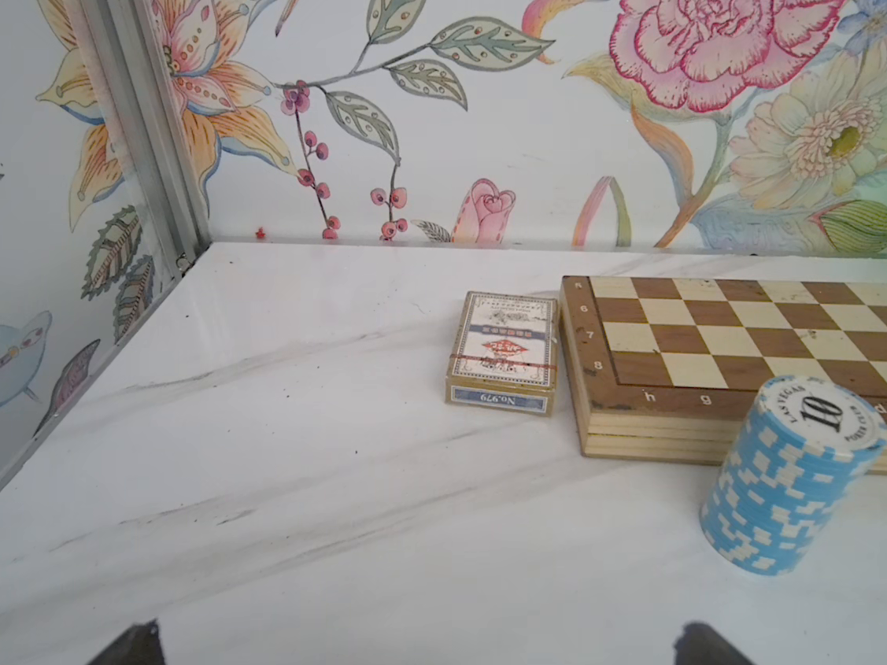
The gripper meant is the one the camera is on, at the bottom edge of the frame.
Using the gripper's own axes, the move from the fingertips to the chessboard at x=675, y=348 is 14cm to the right, 3cm down and 19cm forward.
